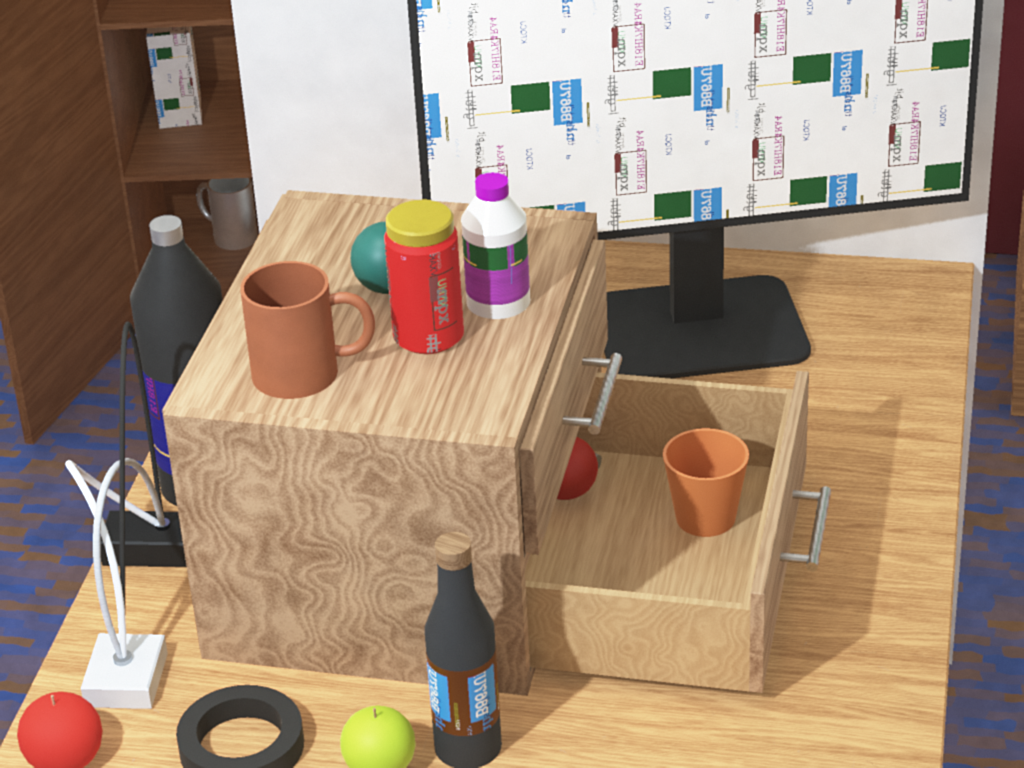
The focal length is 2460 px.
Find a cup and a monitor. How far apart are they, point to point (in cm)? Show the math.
Cup: pixel (705, 479), depth ≈ 232.5 cm
Monitor: pixel (698, 136), depth ≈ 255.2 cm
Offset across the image ≈ 34.7 cm
Depth offset = 255.2 - 232.5 = 22.7 cm
Straight-line distance = sqrt(offset across the image^2 + depth offset^2) = sqrt(34.7^2 + 22.7^2) = 41.5 cm
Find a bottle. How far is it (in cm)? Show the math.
Pixel: (495, 250)
Edges: (491, 172), (499, 318)
Size in the image = sqrt((499 - 491)^2 + (318 - 172)^2) = 146 px
Real size ≈ 13.5 cm
Distance from the camera = focal length * real size / size in the image = 2460 * 13.5 / 146 = 227.5 cm
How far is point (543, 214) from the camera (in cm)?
237.3
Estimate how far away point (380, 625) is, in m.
2.221
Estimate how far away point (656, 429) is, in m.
2.468
